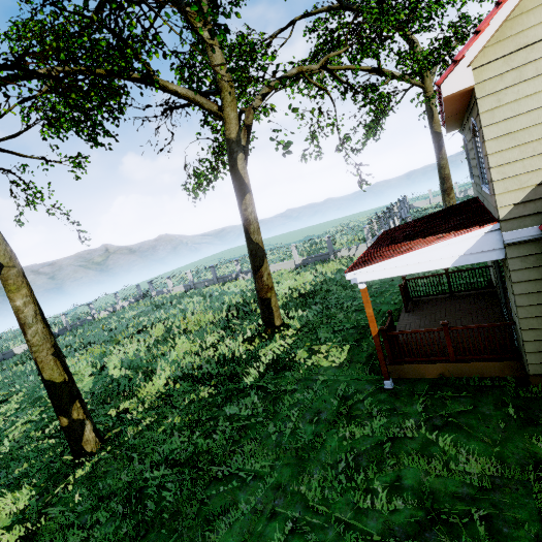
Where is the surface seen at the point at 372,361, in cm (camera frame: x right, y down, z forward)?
(304, 275, 998)

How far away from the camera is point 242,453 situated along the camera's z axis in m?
7.51

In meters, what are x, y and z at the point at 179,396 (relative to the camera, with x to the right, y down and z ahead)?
(-3.20, 4.39, 11.35)

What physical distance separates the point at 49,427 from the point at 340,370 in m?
10.8

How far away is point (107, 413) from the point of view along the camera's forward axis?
11.8 metres

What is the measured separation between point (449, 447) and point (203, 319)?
1463 centimetres

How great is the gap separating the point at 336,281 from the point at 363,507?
1612cm

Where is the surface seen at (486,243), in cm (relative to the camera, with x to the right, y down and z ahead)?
(425, -54, 661)

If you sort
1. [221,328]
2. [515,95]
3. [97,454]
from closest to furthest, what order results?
1. [515,95]
2. [97,454]
3. [221,328]

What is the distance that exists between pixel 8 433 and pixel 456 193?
53442 mm

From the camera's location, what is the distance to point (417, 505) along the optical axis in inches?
206

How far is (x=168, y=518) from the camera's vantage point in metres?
6.19

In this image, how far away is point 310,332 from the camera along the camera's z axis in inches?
539

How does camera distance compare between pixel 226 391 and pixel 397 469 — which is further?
pixel 226 391

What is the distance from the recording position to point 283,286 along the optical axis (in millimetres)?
23121

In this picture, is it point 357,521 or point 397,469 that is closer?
point 357,521

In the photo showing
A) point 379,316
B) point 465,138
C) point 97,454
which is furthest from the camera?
point 379,316

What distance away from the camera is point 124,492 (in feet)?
24.1

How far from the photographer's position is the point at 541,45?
18.1 feet

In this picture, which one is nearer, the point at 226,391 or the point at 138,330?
the point at 226,391

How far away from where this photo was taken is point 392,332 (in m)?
8.54

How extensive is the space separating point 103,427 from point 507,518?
10.9m

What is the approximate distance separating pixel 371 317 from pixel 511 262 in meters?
3.05
